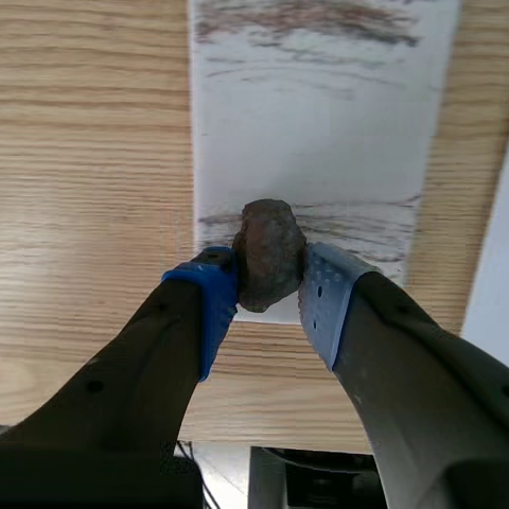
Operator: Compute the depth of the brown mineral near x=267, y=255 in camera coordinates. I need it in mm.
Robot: Its depth is about 124 millimetres.
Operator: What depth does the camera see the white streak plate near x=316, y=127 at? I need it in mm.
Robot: 102 millimetres.
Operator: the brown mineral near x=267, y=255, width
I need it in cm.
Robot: Approximately 2.1 centimetres.
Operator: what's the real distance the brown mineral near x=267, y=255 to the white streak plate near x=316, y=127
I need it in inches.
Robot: They're about 1.5 inches apart.
